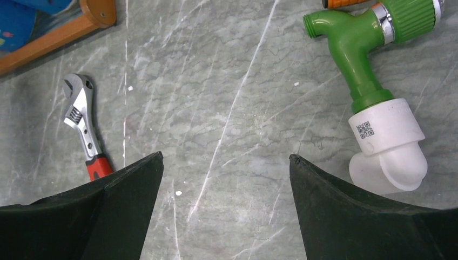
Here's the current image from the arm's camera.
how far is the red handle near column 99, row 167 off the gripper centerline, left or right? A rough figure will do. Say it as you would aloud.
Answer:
one hundred sixty-four millimetres to the left
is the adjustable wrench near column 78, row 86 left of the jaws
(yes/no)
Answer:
yes
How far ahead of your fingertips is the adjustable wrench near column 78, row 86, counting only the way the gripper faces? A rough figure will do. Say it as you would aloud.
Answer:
one hundred fifty-eight millimetres
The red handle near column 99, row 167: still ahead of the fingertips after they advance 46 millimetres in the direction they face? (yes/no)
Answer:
yes
